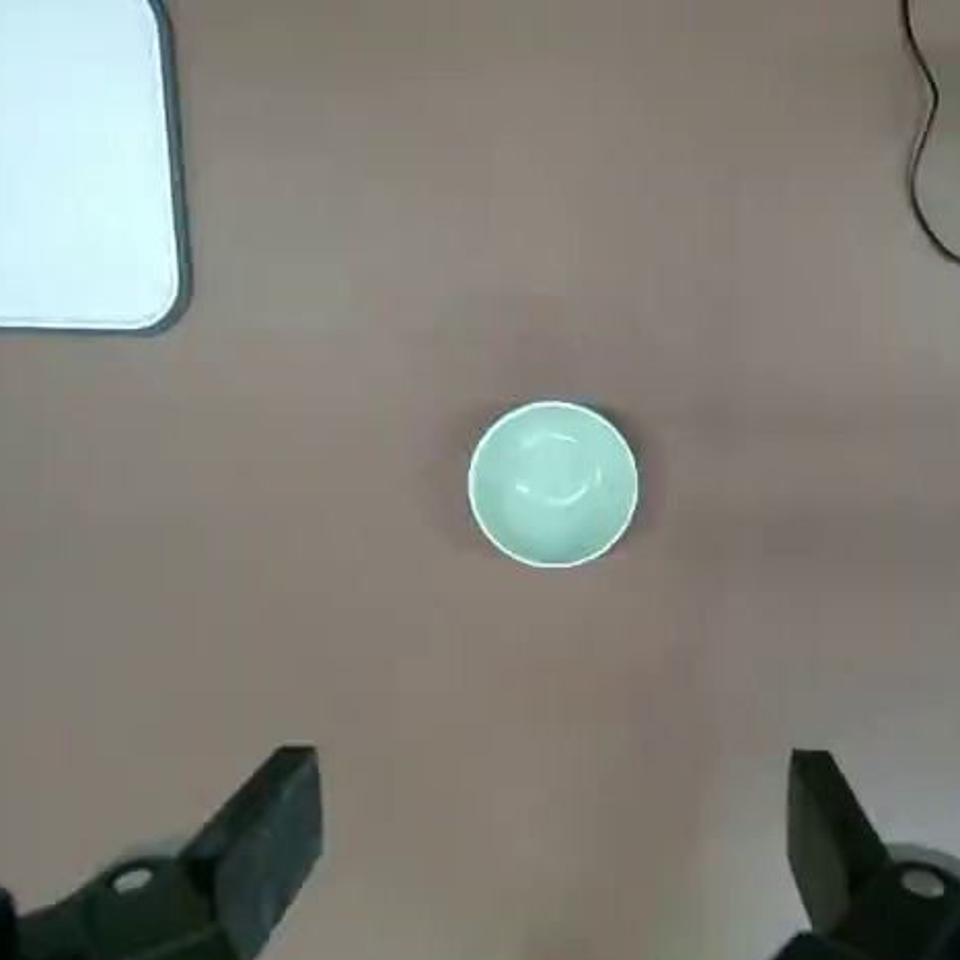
will need to grip the small bowl seen at (556, 484), how wide is it
That'd be about 12.3 centimetres.
Work out how far the small bowl seen at (556, 484) is from the camera's viewpoint.
The depth is 60.1 centimetres.
